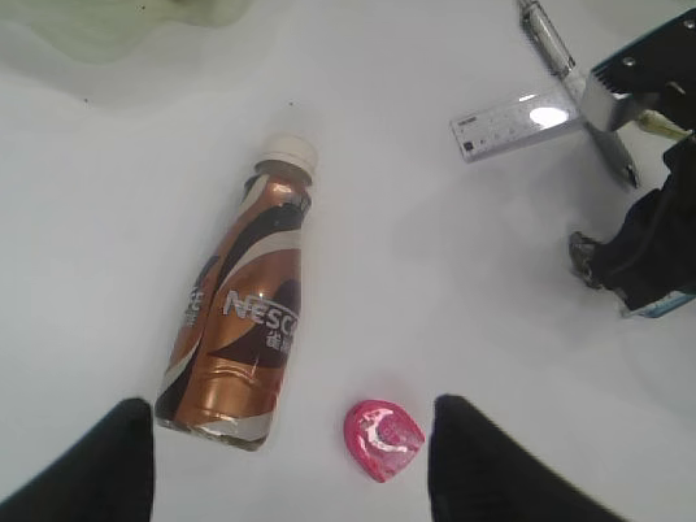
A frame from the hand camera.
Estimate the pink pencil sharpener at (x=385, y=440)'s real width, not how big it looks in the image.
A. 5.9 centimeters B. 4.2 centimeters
B. 4.2 centimeters
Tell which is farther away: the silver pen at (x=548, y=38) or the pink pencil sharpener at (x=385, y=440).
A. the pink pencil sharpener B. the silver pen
B. the silver pen
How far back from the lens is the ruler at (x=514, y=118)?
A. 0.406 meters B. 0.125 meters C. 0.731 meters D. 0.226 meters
A. 0.406 meters
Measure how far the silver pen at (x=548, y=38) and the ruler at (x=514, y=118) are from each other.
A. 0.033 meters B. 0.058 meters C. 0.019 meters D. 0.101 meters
B. 0.058 meters
